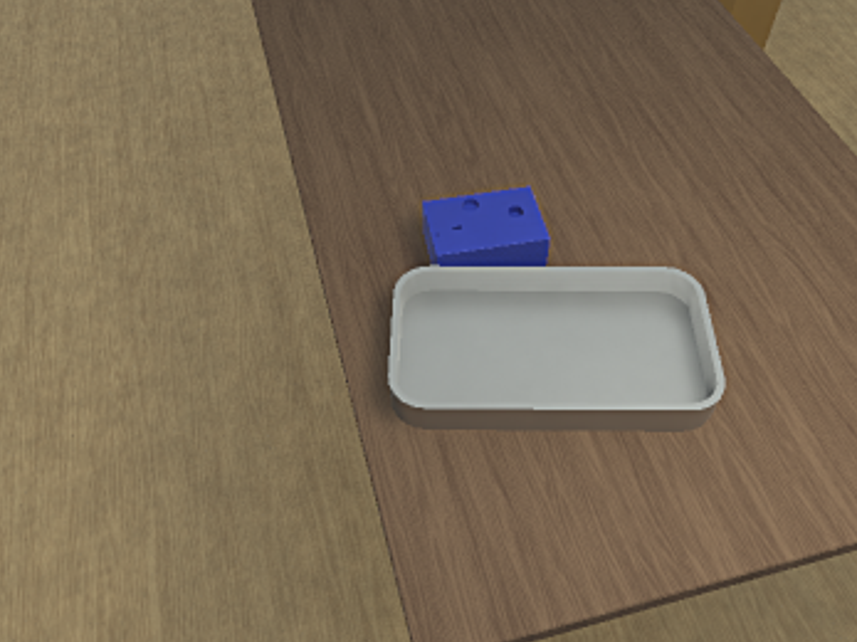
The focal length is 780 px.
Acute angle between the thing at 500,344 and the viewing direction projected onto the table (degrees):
87
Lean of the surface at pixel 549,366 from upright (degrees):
90
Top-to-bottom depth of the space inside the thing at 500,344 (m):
0.034
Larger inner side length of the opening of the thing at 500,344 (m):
0.339
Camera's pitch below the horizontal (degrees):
51
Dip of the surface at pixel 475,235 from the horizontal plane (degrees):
1
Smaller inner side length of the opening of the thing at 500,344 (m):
0.183
